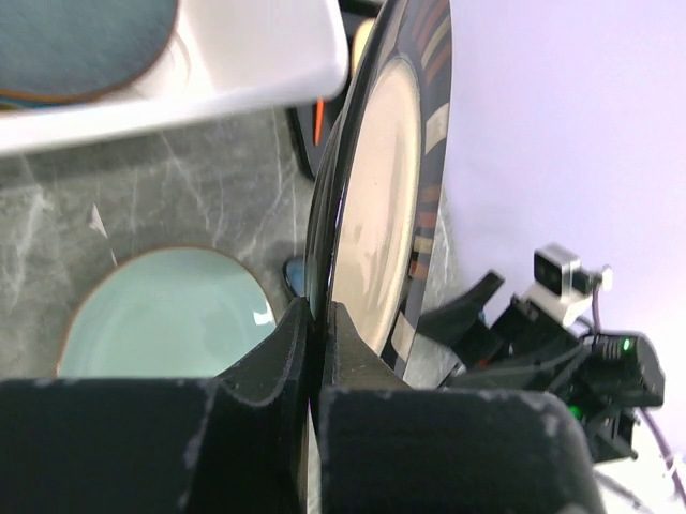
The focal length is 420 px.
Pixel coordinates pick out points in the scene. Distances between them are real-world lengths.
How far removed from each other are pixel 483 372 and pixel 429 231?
0.491 feet

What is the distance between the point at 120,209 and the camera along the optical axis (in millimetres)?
340

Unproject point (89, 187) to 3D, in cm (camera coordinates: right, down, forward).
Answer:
(-19.6, -5.6, 32.3)

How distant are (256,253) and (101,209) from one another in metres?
0.157

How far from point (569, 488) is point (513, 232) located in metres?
0.819

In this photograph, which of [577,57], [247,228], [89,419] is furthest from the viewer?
[577,57]

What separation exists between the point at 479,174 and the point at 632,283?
1.043 ft

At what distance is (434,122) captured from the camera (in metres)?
0.247

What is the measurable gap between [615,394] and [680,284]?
377 mm

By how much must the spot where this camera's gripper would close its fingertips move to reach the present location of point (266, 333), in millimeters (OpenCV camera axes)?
(-68, 55, 263)

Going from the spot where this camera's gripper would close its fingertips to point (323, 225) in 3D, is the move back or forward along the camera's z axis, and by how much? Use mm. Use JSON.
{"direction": "back", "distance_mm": 30}

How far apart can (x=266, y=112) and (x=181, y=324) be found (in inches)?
9.77

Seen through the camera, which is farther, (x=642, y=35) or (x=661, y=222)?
(x=661, y=222)

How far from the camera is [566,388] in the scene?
0.444 meters

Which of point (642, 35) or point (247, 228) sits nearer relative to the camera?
point (247, 228)

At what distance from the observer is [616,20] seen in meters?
0.595

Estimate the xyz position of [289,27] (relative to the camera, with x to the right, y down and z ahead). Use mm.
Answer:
(-38, -172, 307)

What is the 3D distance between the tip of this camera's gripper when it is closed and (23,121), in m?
0.131

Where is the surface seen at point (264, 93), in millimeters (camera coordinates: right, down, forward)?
(-45, -96, 242)

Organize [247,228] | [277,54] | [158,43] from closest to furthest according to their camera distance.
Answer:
[158,43], [277,54], [247,228]

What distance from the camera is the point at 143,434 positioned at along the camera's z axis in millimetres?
31

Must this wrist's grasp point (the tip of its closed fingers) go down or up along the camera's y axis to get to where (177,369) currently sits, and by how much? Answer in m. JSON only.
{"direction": "down", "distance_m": 0.074}

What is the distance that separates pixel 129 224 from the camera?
345 mm

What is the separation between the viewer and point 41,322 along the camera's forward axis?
296 millimetres

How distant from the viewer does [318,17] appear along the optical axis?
0.295 m

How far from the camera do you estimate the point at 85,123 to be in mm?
169

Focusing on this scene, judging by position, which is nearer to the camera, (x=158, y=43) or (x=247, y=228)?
(x=158, y=43)
